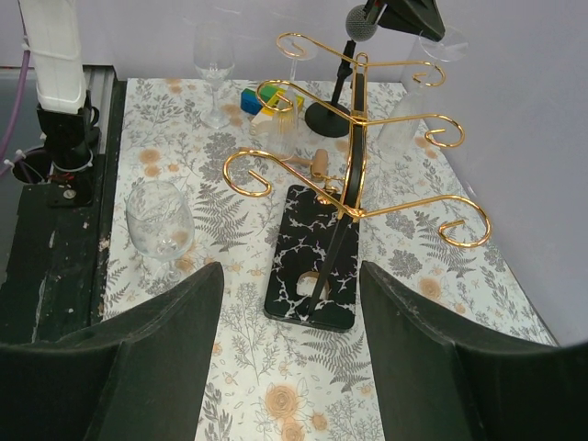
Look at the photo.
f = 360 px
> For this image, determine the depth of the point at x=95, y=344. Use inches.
2.6 inches
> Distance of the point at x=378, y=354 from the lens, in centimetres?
11.7 centimetres
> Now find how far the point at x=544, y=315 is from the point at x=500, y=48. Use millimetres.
501 millimetres
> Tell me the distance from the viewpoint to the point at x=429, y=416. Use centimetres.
7.4 centimetres
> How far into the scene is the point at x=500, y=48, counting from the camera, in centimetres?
67.9 centimetres
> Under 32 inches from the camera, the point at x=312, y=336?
yes
